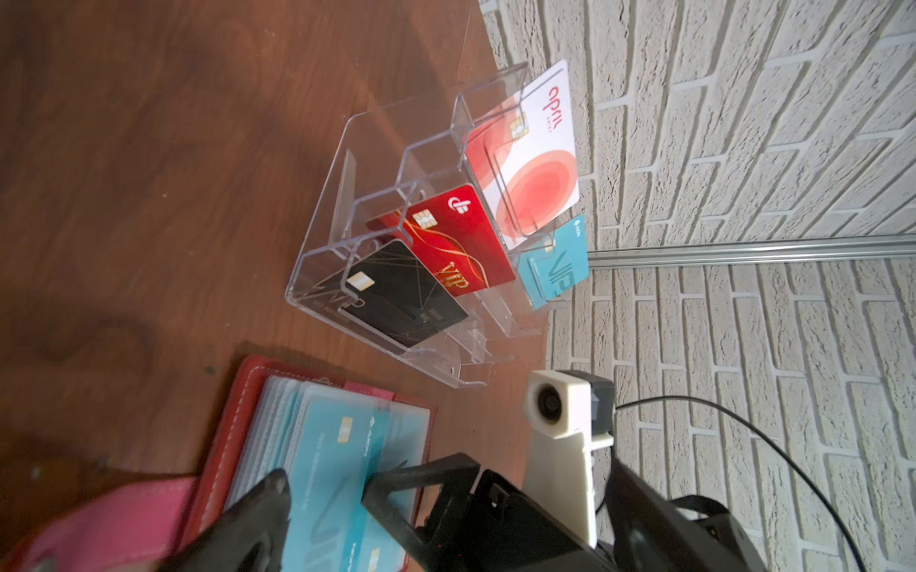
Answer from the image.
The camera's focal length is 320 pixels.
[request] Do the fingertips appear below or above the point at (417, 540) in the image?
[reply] Above.
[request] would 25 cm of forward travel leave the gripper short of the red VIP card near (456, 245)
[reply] No.
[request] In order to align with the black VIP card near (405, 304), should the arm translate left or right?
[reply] left
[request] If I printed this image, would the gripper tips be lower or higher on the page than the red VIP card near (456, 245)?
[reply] Lower.
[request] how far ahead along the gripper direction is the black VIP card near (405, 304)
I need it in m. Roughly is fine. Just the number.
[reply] 0.09
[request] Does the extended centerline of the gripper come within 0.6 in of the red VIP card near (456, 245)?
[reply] No.
